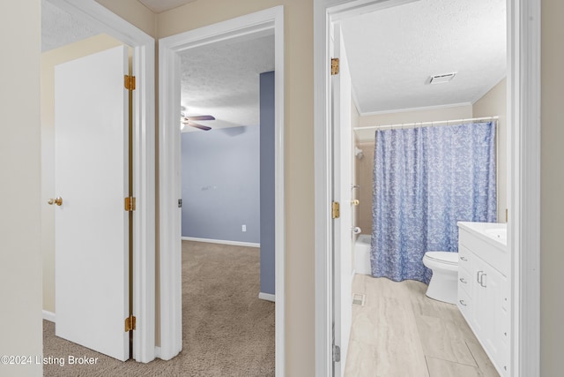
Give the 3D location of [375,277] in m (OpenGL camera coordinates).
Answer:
(1.19, -1.13, -3.44)

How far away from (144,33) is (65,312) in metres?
2.00

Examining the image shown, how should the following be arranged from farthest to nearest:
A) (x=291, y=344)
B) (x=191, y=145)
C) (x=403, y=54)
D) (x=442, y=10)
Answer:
(x=191, y=145)
(x=403, y=54)
(x=442, y=10)
(x=291, y=344)

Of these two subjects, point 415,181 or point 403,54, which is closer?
point 403,54

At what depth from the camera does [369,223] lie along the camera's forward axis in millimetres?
4254

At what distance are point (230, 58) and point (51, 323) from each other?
108 inches

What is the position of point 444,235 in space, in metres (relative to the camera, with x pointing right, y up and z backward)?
(1.96, -0.56, -3.26)

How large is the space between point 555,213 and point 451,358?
138 cm

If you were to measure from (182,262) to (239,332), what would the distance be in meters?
2.37

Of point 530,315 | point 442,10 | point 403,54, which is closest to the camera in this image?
point 530,315

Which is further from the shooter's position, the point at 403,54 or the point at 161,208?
the point at 403,54

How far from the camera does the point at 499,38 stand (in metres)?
2.04

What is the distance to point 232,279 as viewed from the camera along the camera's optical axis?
11.2 feet

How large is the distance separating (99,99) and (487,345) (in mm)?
3079

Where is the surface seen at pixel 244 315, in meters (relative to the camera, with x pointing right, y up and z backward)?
(-0.34, -1.14, -2.44)

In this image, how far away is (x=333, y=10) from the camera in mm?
1286

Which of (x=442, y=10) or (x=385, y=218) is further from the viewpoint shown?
(x=385, y=218)

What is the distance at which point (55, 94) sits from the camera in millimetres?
1969

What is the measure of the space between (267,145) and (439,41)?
1.68 metres

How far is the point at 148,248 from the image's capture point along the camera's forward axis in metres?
1.72

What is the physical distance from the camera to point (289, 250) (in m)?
1.40

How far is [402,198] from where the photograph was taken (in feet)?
11.3

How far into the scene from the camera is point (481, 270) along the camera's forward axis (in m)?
1.94
